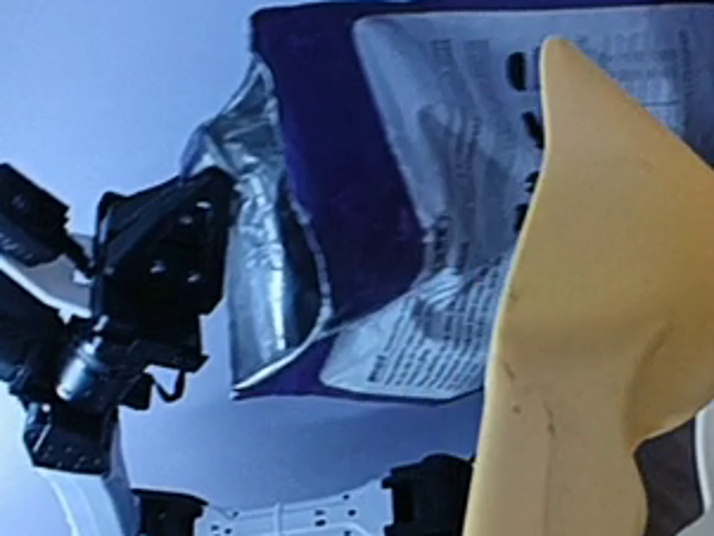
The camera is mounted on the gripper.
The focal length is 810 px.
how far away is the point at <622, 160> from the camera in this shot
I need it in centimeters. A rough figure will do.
13
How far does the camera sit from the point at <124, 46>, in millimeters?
823
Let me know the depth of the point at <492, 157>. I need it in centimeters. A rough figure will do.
33
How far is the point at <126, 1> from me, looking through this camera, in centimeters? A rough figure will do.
82
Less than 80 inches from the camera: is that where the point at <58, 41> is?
yes
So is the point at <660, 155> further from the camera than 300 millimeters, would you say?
no
